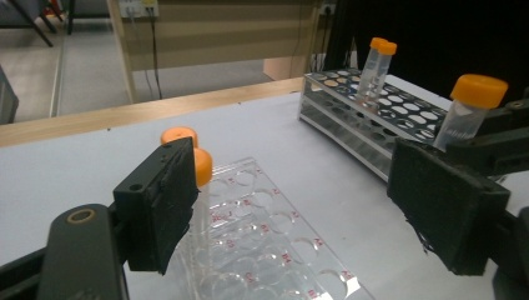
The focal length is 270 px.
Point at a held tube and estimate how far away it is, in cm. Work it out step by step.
Location: (468, 106)
Edges: (455, 139), (486, 77)
Apparent span = √((486 - 455)² + (139 - 77)²) = 69 px
True span ≈ 3.5 cm
Distance from the camera = focal length · true span / apparent span = 270 · 3.5 / 69 = 13.7 cm
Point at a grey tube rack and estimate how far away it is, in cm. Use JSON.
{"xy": [374, 118], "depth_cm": 30.3}
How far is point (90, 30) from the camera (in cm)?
325.0
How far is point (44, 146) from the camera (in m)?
0.325
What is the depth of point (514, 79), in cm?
87.5
